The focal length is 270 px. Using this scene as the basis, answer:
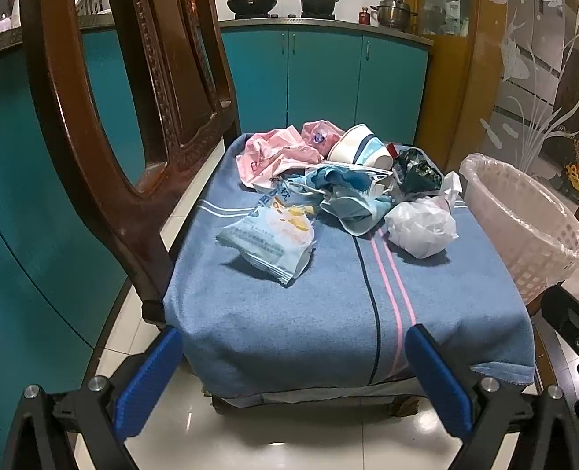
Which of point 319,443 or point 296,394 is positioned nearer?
point 296,394

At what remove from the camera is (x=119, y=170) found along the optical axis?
16.8cm

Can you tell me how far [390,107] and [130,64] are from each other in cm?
161.6

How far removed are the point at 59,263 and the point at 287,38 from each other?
4.889 ft

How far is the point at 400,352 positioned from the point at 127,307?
749mm

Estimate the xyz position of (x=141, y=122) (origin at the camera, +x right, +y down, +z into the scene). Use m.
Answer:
(-0.146, -0.114, 0.224)

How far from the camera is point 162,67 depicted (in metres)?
0.222

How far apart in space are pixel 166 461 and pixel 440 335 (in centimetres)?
59.5

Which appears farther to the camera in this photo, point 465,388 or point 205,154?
point 205,154

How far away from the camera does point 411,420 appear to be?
465 mm

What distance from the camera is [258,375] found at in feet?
0.767

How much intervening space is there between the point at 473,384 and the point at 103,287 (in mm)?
778

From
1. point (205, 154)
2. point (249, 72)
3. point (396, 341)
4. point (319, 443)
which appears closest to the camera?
point (396, 341)

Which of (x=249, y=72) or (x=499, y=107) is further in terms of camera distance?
(x=249, y=72)

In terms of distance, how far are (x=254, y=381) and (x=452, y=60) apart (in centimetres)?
159.3

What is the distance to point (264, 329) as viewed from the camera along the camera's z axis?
0.219 m

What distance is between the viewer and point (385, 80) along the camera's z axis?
135.2 centimetres

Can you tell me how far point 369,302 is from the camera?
0.233 metres

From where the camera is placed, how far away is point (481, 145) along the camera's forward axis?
905 mm

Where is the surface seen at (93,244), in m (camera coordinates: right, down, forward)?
(-0.492, 0.014, 0.551)

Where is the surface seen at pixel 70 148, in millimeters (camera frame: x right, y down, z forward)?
(-134, -56, 119)

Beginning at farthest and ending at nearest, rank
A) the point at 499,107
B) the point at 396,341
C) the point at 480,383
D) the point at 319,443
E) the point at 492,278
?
the point at 499,107 > the point at 319,443 > the point at 492,278 > the point at 396,341 > the point at 480,383

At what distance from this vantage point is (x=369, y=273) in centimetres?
26.0
